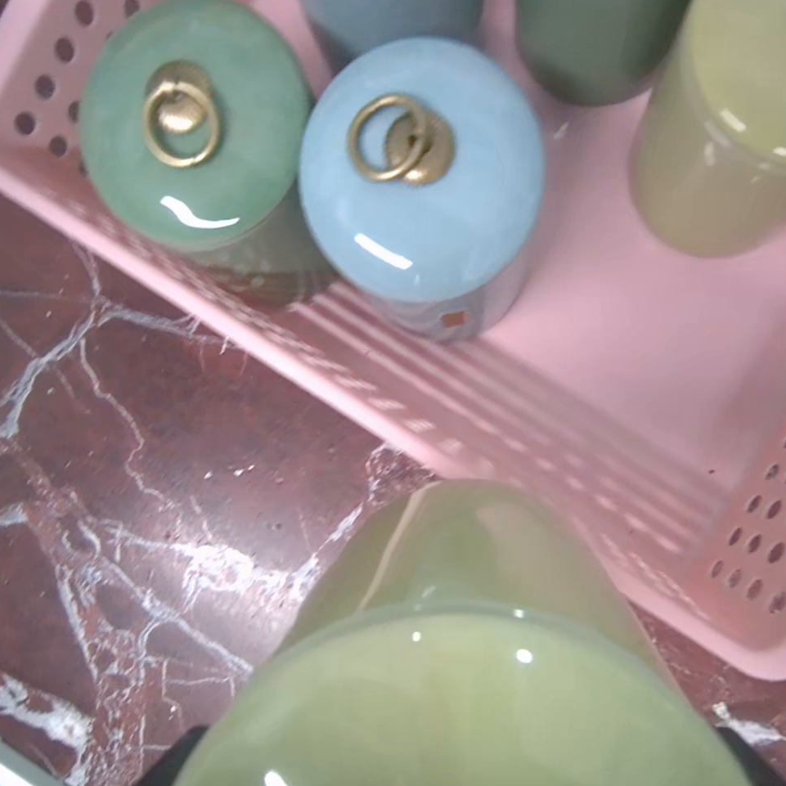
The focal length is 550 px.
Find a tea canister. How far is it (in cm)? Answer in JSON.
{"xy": [422, 155], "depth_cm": 16.6}
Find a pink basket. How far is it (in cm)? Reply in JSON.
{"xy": [727, 408], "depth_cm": 25.4}
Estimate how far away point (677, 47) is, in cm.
18.2
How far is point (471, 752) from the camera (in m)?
0.063
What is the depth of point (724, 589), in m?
0.220
